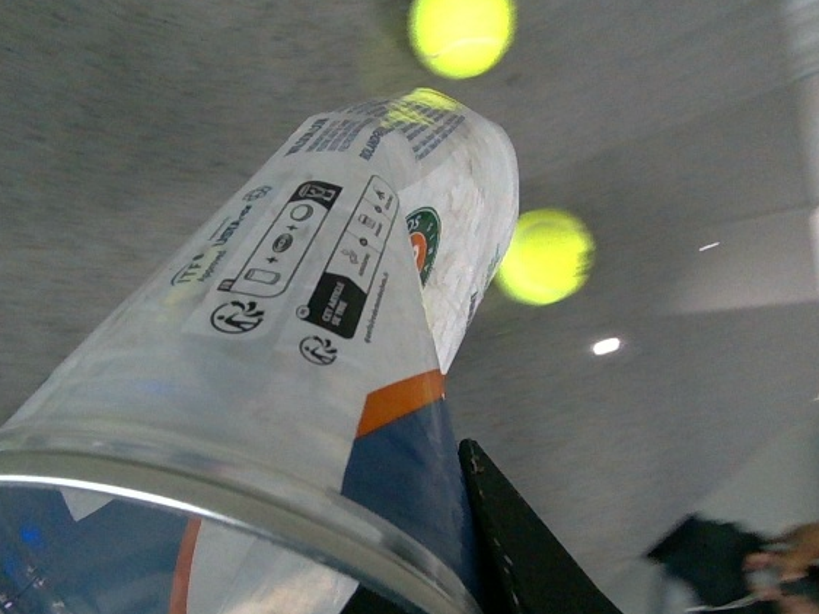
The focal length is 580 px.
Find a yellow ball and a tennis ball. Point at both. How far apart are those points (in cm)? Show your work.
Yellow ball: pixel (464, 22), depth: about 35.0 cm
Tennis ball: pixel (551, 253), depth: about 38.4 cm
Difference in the image plane: about 14.8 cm
Depth difference = 38.4 - 35.0 = 3.4 cm
Total distance = sqrt(difference in the image plane^2 + depth difference^2) = sqrt(14.8^2 + 3.4^2) = 15.2 cm
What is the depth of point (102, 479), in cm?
6.0
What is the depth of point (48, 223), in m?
0.26
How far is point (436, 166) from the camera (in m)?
0.16
